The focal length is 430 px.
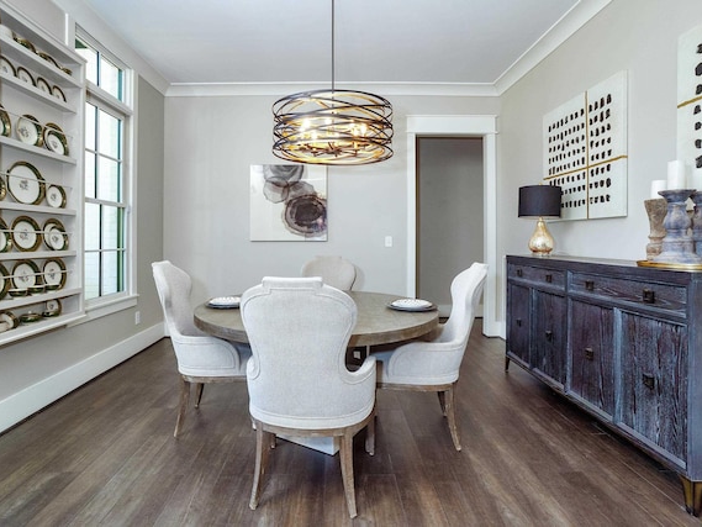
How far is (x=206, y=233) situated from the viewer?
4565mm

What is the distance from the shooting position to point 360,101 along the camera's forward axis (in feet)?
15.2

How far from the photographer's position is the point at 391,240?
464cm

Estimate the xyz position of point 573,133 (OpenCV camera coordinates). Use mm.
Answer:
(1677, -980, 3297)

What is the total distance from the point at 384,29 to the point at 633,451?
3.18m

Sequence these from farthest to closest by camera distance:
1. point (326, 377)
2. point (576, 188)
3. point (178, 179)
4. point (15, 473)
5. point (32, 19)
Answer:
point (178, 179)
point (576, 188)
point (32, 19)
point (15, 473)
point (326, 377)

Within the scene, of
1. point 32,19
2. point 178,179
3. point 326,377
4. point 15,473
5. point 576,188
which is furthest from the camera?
point 178,179

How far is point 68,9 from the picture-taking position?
2869 mm

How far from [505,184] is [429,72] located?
4.55ft

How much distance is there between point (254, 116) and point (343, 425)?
371 centimetres

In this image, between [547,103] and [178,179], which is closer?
[547,103]

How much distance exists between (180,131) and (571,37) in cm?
370

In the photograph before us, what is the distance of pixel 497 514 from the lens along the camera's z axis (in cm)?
170

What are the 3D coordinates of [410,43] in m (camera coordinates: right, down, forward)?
(0.49, -1.81, 3.56)

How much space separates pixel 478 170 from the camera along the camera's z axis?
6123 millimetres

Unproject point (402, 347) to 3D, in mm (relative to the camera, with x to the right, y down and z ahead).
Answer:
(258, 419, 2161)

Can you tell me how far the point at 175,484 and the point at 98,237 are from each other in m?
2.36

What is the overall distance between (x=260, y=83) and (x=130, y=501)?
3.91 m

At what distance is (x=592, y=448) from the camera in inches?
88.8

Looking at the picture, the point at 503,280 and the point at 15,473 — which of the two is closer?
the point at 15,473

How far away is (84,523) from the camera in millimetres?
1597

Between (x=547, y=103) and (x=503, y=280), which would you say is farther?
(x=503, y=280)

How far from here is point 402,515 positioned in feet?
5.55
